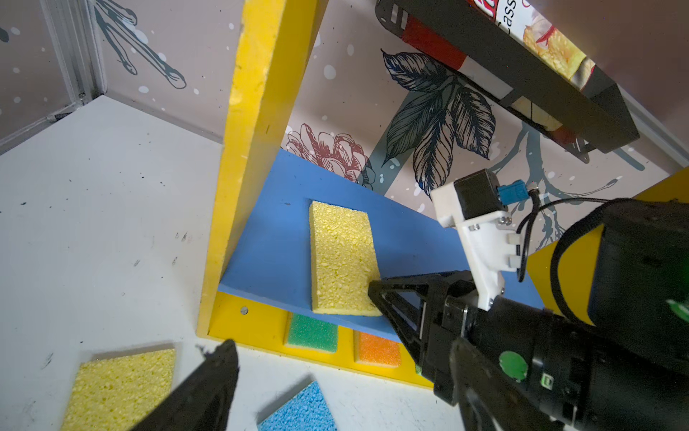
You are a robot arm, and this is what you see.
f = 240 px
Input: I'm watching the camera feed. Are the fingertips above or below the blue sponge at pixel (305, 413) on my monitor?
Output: above
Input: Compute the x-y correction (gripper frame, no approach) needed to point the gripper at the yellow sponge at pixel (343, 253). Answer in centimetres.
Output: right 0.3cm; down 6.9cm
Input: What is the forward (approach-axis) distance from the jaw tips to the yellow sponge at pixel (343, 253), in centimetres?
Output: roughly 15.3cm
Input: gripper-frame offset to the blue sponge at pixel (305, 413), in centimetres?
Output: left 4.2cm; down 23.8cm; forward 9.3cm
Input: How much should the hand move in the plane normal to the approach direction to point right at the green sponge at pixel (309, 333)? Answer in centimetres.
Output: left 4.1cm; down 19.3cm
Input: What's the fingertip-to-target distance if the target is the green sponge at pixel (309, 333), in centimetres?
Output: roughly 25.4cm
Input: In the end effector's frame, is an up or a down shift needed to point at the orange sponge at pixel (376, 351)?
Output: down
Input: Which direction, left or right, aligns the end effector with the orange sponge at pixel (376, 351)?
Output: right
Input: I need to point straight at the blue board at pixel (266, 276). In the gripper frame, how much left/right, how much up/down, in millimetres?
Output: left 69mm; down 64mm
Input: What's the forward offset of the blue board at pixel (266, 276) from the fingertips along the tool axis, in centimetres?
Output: roughly 11.6cm
